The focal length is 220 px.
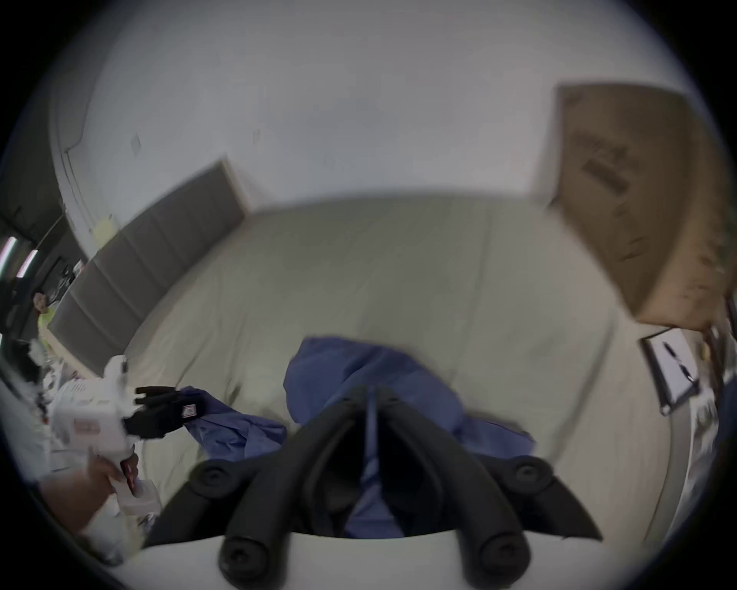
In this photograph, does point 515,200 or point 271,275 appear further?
point 515,200

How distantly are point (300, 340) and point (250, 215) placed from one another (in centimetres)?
88.3

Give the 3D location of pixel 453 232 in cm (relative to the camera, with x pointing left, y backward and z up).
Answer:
(-19.8, -46.9, 14.6)

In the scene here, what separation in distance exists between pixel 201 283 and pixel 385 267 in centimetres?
59.7

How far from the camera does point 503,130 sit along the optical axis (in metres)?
0.505

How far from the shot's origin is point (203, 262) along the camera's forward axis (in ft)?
2.274

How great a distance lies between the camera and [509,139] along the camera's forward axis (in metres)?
0.520

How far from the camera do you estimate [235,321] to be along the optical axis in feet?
1.355

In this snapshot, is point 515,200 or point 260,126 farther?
point 260,126

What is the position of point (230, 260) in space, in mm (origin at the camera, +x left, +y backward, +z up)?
(456, -624, 116)

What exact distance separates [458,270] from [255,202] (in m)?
1.143

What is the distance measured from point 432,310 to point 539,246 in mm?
320

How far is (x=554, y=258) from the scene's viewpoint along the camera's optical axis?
35.4 centimetres

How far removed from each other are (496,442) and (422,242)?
398mm

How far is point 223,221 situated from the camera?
0.891 meters

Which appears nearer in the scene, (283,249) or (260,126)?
(283,249)

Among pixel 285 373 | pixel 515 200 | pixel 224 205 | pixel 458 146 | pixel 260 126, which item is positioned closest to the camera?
pixel 285 373

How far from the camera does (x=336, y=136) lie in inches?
27.68

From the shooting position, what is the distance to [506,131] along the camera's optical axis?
1.652 feet

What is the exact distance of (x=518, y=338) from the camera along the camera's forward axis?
0.879ft

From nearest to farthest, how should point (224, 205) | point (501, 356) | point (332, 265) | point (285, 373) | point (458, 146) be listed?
1. point (501, 356)
2. point (285, 373)
3. point (332, 265)
4. point (458, 146)
5. point (224, 205)

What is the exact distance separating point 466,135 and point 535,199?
1.047ft

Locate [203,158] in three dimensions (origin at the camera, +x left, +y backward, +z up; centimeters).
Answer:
(97.1, -87.2, 80.9)
